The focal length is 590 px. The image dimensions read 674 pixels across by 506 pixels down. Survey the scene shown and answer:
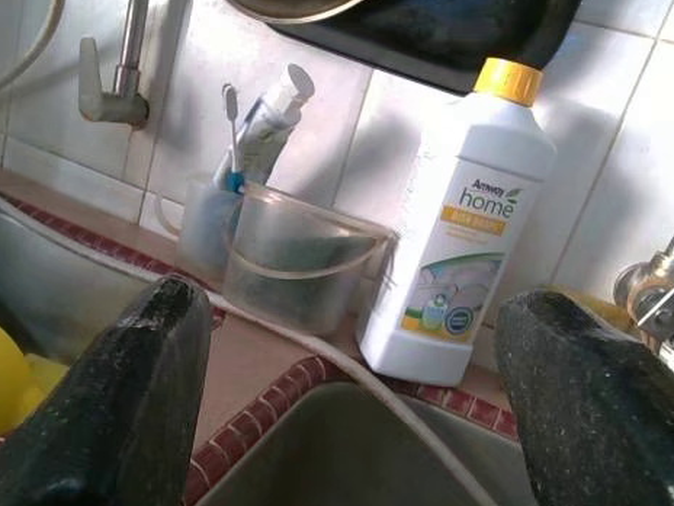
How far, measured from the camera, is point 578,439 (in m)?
0.074

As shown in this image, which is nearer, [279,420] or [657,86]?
[279,420]

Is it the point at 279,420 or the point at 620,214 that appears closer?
the point at 279,420

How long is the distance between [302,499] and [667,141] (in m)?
0.370

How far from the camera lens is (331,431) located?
421 mm

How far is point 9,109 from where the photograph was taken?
0.617 metres

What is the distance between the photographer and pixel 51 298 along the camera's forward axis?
0.519m

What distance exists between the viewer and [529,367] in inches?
3.62

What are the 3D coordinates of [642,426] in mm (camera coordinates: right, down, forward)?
(33, 19, 64)

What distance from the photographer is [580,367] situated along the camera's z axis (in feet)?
0.245

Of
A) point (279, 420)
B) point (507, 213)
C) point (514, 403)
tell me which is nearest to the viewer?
point (514, 403)

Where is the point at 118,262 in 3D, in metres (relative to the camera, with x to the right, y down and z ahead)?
(-0.186, 0.008, 0.486)

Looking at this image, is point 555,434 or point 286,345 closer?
point 555,434

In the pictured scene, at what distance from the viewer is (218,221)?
486 millimetres

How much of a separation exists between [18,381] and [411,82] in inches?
15.36

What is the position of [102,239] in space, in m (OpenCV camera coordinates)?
(-0.215, -0.013, 0.523)

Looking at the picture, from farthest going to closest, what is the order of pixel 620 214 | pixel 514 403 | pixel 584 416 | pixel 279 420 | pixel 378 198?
pixel 378 198, pixel 620 214, pixel 279 420, pixel 514 403, pixel 584 416

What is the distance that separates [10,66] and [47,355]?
0.313 m

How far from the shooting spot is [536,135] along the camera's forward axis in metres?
0.381

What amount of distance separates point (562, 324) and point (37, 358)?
0.523 metres

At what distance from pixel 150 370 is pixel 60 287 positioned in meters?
0.500

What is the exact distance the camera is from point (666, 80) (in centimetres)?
43.0

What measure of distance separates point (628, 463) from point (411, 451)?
0.376 m
